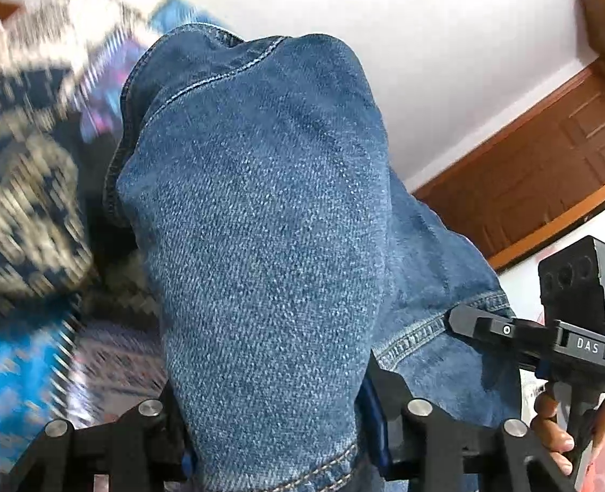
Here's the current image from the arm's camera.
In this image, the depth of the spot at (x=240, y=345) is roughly 78 millimeters.
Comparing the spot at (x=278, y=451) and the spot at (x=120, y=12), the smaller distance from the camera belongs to the spot at (x=278, y=451).
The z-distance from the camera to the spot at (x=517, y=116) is 1765 millimeters.
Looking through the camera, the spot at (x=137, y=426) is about 68 millimeters away.
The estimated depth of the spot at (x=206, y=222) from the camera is 91 millimeters.
